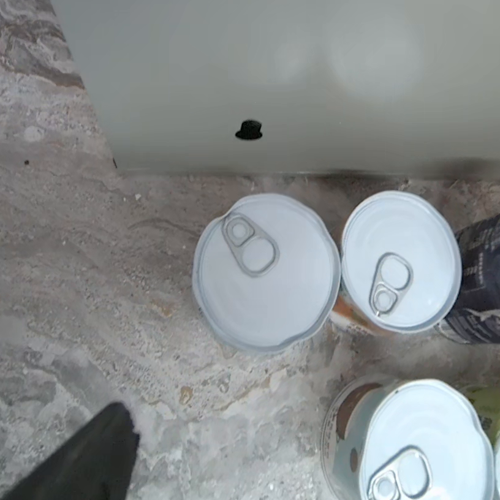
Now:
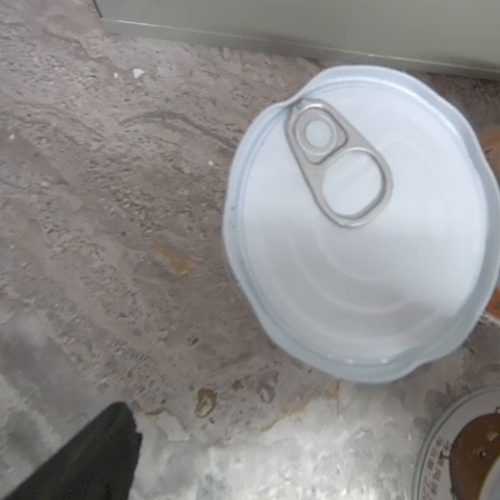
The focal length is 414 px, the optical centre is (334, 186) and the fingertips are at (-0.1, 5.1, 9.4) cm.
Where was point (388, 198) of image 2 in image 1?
[277, 259]
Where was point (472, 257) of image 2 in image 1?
[324, 286]
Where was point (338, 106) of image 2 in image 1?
[250, 215]
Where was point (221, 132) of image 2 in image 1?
[190, 227]
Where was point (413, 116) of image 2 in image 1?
[292, 216]
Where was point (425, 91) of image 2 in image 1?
[297, 203]
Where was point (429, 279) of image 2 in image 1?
[300, 299]
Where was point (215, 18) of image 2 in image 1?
[184, 162]
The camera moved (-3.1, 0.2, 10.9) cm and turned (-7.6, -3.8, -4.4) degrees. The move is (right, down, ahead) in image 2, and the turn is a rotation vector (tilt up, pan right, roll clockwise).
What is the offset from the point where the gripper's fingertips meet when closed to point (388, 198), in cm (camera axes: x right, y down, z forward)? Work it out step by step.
Match in image 1: (277, 259)
Lens distortion: small
Without the rotation = (277, 259) rotated by (7.6, 3.8, 4.4) degrees = (302, 200)
Shift in x = 302 − 388 = -86 px
Pixels from centre = 302 − 334 = -32 px
Depth = (focal length × move right − pixels from centre × move ahead) / shift = (414 × (-3.1) − (-32) × 10.9) / (-86) = (-1283.4 − (-348.8)) / (-86) = -934.6 / (-86) = 10.9 cm
Right of the camera = (x − centre x) × depth / focal length = (388 − 334) × 10.9 / 414 = 1.4 cm
Down from the camera = (y − centre y) × depth / focal length = (198 − 186) × 10.9 / 414 = 0.3 cm
From the fingertips = (right, down, depth) − fingertips = (1.4, 0.3, 10.9) − (-0.1, 5.1, 9.4) = (1.5, -4.8, 1.5) cm
Between the fingers? no
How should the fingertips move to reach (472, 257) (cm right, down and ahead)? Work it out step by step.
Match in image 1: (324, 286)
Lens distortion: small
Without the rotation = (324, 286) rotated by (7.6, 3.8, 4.4) degrees = (346, 229)
Shift in x = 346 − 472 = -126 px
Pixels from centre = 346 − 334 = 12 px
Depth = (focal length × move right − pixels from centre × move ahead) / shift = (414 × (-3.1) − 12 × 10.9) / (-126) = (-1283.4 − 130.8) / (-126) = -1414.2 / (-126) = 11.2 cm
Right of the camera = (x − centre x) × depth / focal length = (472 − 334) × 11.2 / 414 = 3.7 cm
Down from the camera = (y − centre y) × depth / focal length = (257 − 186) × 11.2 / 414 = 1.9 cm
From the fingertips = (right, down, depth) − fingertips = (3.7, 1.9, 11.2) − (-0.1, 5.1, 9.4) = (3.8, -3.2, 1.8) cm
Between the fingers? no
